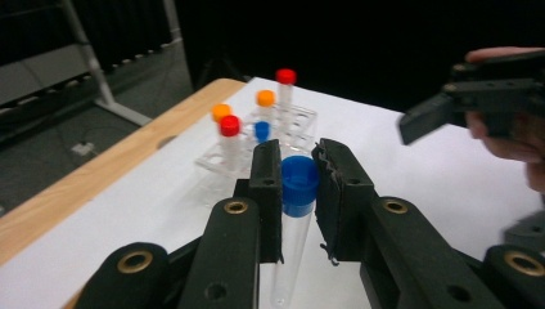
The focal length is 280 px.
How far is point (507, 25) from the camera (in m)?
0.715
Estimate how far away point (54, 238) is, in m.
0.311
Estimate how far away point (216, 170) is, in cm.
29.2
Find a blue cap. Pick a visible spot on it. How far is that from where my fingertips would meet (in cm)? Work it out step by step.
Where the fingertips would meet: at (296, 173), depth ≈ 11.4 cm
Blue cap: at (300, 170), depth ≈ 9.3 cm
Forward = object depth − fingertip depth = 9.3 − 11.4 = -2.1 cm
Right of the fingertips ≈ 0.0 cm
Down from the fingertips ≈ -0.2 cm
Distance = √(forward² + right² + down²) = √((-2.1)² + 0.0² + (-0.2)²) = 2.1 cm
